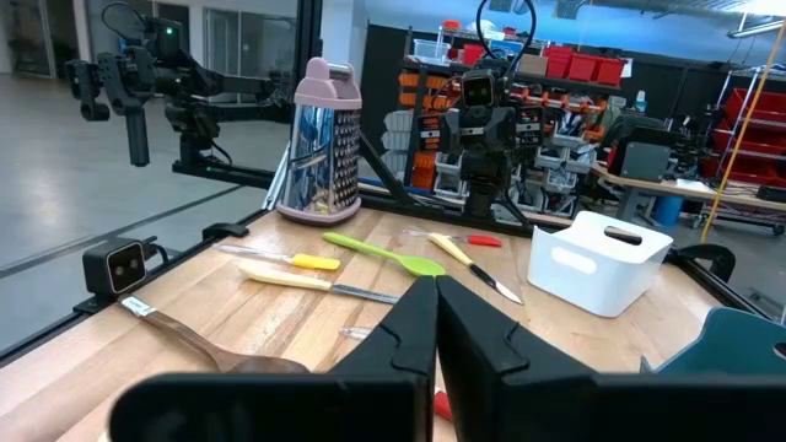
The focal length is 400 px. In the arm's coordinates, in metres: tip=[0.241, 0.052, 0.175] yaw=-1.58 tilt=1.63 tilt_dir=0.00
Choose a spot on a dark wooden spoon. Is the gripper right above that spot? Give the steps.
Dark wooden spoon: at (233, 362)
Spot straight below the gripper: below the image
Gap right in the image ≈ -0.126 m
Gap up in the image ≈ 0.181 m
Image right, in the arm's axes = (cos(yaw), sin(yaw)) = (cos(-1.58), sin(-1.58)) = (-0.009, -1.000)
Image up, in the arm's axes = (-sin(yaw), cos(yaw)) = (1.000, -0.009)
Move = gap right × image right + gap up × image up = -0.126 × (-0.009, -1.000) + 0.181 × (1.000, -0.009) = (0.182, 0.124) m
Goal = tip + move = (0.241, 0.052) + (0.182, 0.124) = (0.423, 0.176) m
Length of the move = √(0.182² + 0.124²) = 0.220 m
Lined up (within 0.02 m)? 0.220 ≥ 0.02, so no
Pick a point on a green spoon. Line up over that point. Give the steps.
Green spoon: at (419, 265)
Spot straight below the gripper: below the image
Gap right in the image ≈ 0.041 m
Gap up in the image ≈ 0.402 m
Image right, in the arm's axes = (cos(yaw), sin(yaw)) = (cos(-1.58), sin(-1.58)) = (-0.009, -1.000)
Image up, in the arm's axes = (-sin(yaw), cos(yaw)) = (1.000, -0.009)
Move = gap right × image right + gap up × image up = 0.041 × (-0.009, -1.000) + 0.402 × (1.000, -0.009) = (0.402, -0.045) m
Goal = tip + move = (0.241, 0.052) + (0.402, -0.045) = (0.643, 0.007) m
Length of the move = √(0.402² + (-0.045)²) = 0.405 m
Already lined up (within 0.02 m)? 0.405 ≥ 0.02, so no
